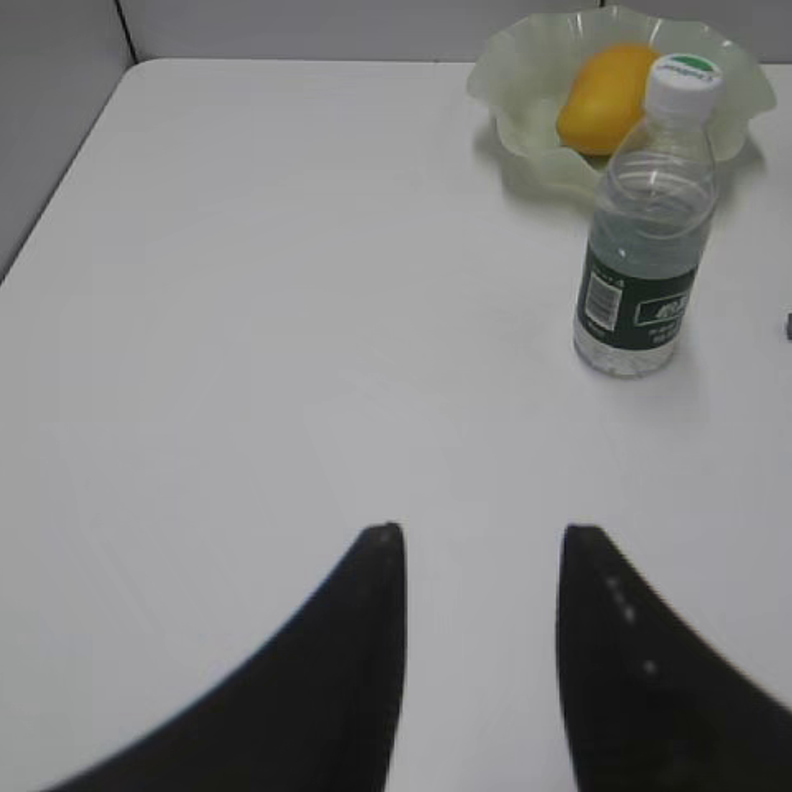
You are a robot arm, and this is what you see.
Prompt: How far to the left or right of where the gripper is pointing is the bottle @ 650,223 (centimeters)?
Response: Estimate: 8.4 cm to the right.

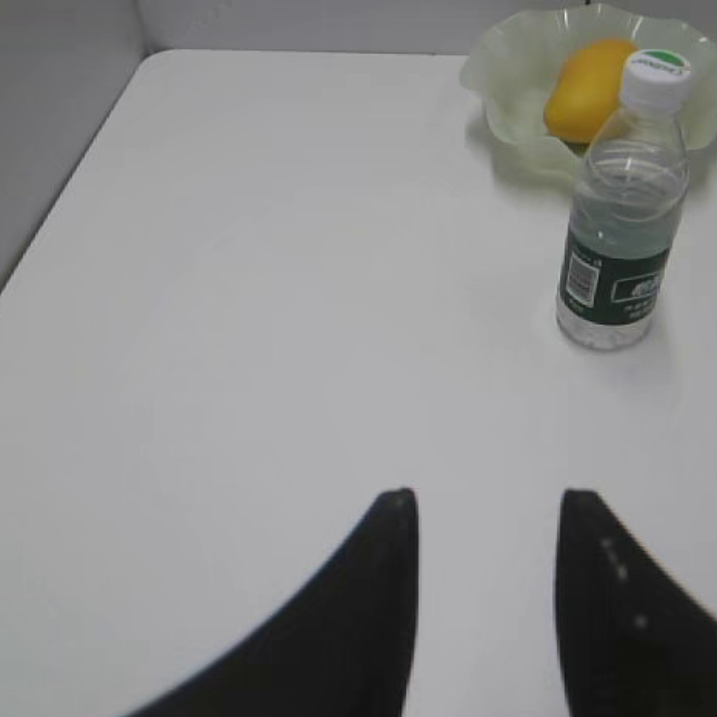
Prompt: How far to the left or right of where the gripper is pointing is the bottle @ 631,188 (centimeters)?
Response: Estimate: 7.6 cm to the right.

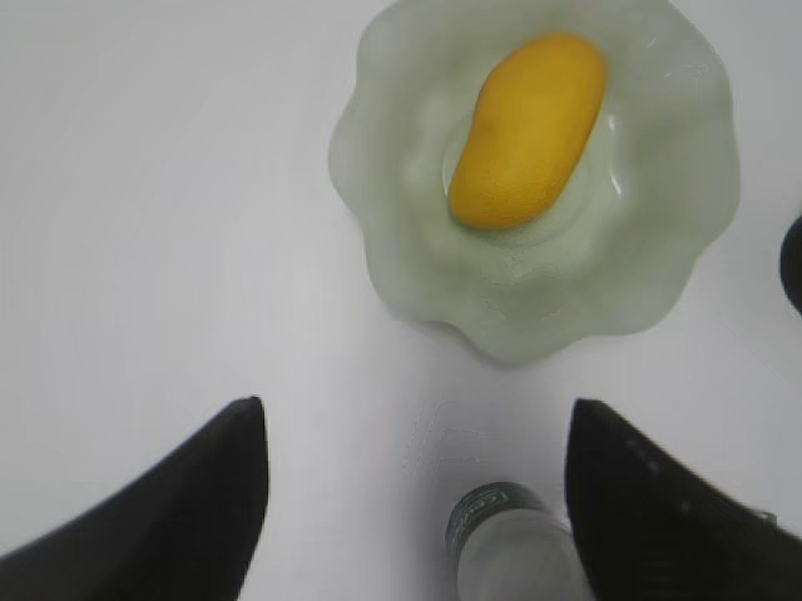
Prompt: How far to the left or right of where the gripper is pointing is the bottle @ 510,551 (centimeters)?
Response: Estimate: 4.0 cm to the right.

